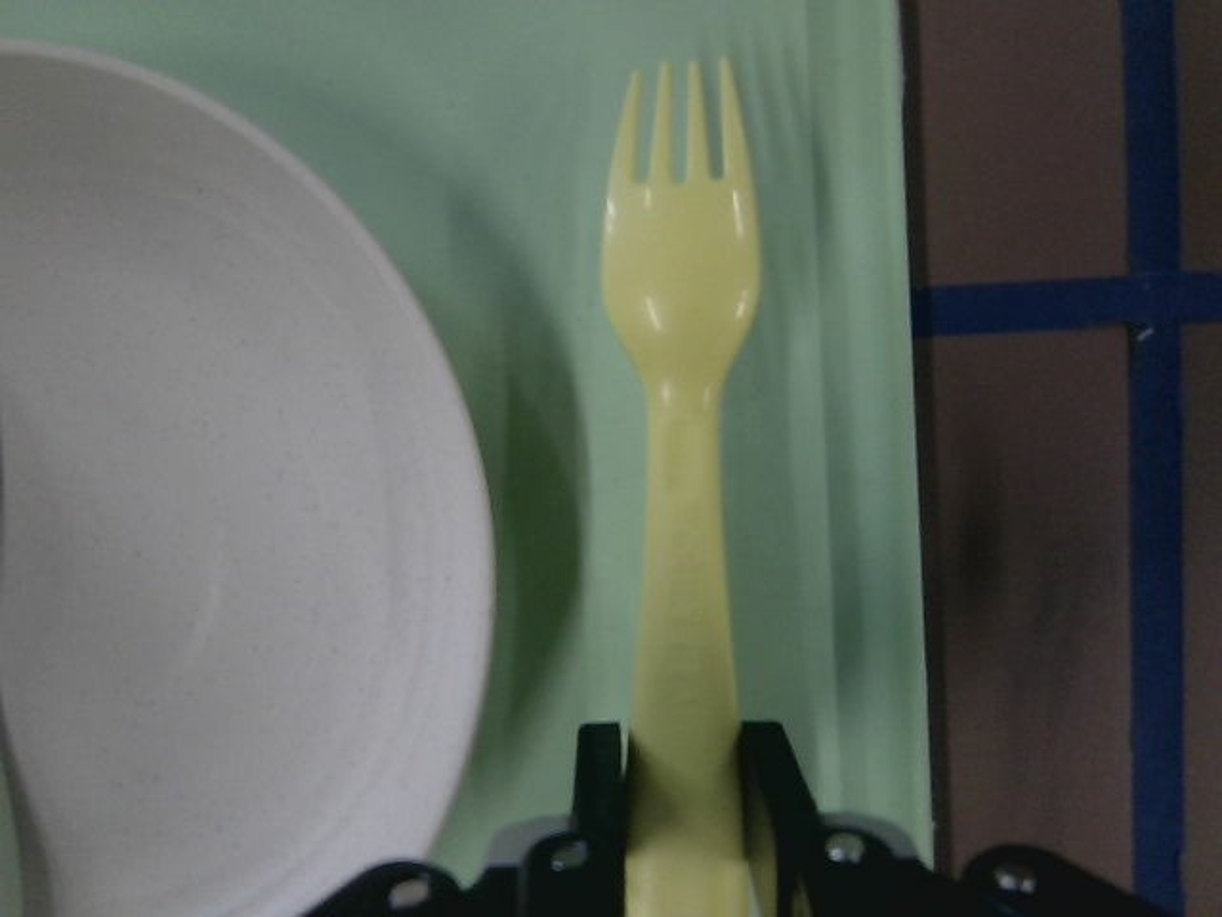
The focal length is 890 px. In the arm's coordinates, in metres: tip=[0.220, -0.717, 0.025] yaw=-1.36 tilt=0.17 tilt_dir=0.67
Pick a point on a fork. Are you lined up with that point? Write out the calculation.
Fork: at (680, 237)
Where the gripper would land: (680, 780)
Error right in the picture ≈ 0.002 m
Error up in the picture ≈ 0.099 m
Picture right, in the arm's axes = (cos(yaw), sin(yaw)) = (cos(-1.36), sin(-1.36)) = (0.209, -0.978)
Picture up, in the arm's axes = (-sin(yaw), cos(yaw)) = (0.978, 0.209)
Move = error right * picture right + error up * picture up = 0.002 * (0.209, -0.978) + 0.099 * (0.978, 0.209) = (0.097, 0.019) m
Target = tip + move = (0.220, -0.717) + (0.097, 0.019) = (0.317, -0.698) m
Length of the move = sqrt(0.097^2 + 0.019^2) = 0.099 m
Lined up (within 0.02 m)? 0.099 >= 0.02, so no
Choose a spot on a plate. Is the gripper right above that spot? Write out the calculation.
Plate: at (249, 568)
Where the gripper would land: (680, 780)
Error right in the picture ≈ -0.089 m
Error up in the picture ≈ 0.038 m
Picture right, in the arm's axes = (cos(yaw), sin(yaw)) = (cos(-1.36), sin(-1.36)) = (0.209, -0.978)
Picture up, in the arm's axes = (-sin(yaw), cos(yaw)) = (0.978, 0.209)
Move = error right * picture right + error up * picture up = -0.089 * (0.209, -0.978) + 0.038 * (0.978, 0.209) = (0.019, 0.095) m
Target = tip + move = (0.220, -0.717) + (0.019, 0.095) = (0.239, -0.622) m
Length of the move = sqrt(0.019^2 + 0.095^2) = 0.097 m
Lined up (within 0.02 m)? 0.097 >= 0.02, so no
